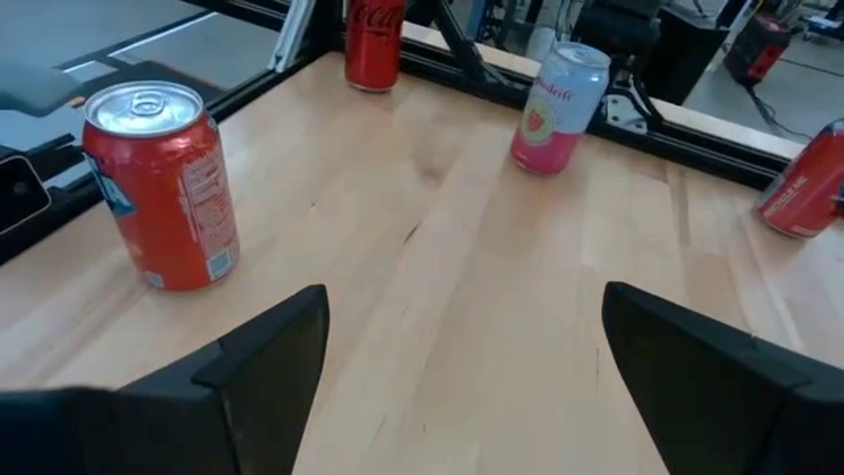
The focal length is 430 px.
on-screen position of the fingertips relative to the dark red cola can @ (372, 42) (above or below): Below.
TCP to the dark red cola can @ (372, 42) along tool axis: 16.8 inches.
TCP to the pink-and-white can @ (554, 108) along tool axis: 12.8 inches.
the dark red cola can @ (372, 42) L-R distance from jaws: Left by 2.5 inches.
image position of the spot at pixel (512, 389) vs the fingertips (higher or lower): Lower.
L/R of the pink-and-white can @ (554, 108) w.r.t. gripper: Right.
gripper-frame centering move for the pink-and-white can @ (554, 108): Right by 4.6 inches, then up by 1.1 inches.
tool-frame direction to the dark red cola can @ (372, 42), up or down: Up.
